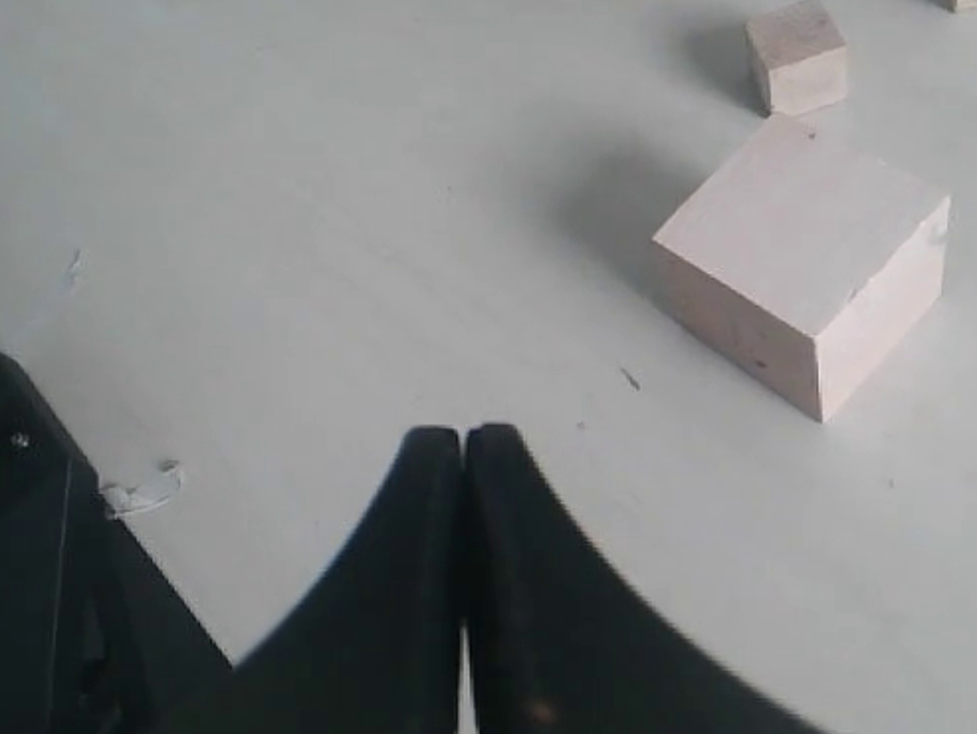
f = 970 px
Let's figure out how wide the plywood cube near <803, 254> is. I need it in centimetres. Around 10.5 centimetres across.
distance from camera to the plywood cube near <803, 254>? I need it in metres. Maybe 0.377 metres.
